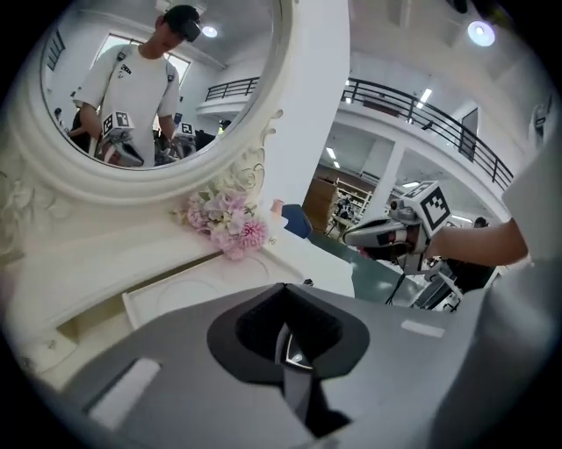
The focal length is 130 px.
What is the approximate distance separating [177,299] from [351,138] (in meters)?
4.311

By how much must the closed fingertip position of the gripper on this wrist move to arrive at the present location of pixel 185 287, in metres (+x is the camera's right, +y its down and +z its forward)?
(-0.139, 0.035, 0.034)

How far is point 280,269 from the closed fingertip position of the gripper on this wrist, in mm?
144

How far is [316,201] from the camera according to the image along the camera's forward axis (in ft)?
9.807

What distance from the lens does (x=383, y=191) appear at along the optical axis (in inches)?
91.46

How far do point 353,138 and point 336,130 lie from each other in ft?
1.659

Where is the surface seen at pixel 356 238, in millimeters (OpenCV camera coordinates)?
(127, 29, 210)

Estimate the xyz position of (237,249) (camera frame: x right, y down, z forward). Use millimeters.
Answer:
(-76, 47, 212)

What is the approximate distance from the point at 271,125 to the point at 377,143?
3.513 meters

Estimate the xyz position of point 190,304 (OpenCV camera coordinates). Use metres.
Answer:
(-0.115, 0.103, 0.128)

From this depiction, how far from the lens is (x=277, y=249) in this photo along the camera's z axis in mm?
436

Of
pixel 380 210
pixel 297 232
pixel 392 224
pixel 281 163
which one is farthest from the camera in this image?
pixel 380 210

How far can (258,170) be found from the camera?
0.388 m

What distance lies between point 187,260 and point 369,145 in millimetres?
4193

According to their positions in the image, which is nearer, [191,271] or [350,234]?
[191,271]

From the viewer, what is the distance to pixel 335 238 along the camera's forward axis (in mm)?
3167

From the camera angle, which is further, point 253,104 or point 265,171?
point 265,171

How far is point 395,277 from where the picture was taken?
222.0 centimetres

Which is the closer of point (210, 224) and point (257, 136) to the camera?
point (210, 224)

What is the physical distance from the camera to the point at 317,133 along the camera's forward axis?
2.294 ft

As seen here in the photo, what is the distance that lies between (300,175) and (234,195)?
0.635 meters

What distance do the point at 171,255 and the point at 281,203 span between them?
1.308ft

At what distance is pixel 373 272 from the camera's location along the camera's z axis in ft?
7.138

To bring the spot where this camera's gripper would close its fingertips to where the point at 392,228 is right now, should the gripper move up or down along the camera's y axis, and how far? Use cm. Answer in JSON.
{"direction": "up", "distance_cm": 4.2}

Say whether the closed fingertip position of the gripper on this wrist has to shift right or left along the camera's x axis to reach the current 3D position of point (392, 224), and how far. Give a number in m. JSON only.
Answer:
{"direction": "right", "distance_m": 0.178}

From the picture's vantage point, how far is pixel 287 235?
56.1cm

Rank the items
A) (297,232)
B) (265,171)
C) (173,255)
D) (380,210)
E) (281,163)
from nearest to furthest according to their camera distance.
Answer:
1. (173,255)
2. (265,171)
3. (281,163)
4. (297,232)
5. (380,210)
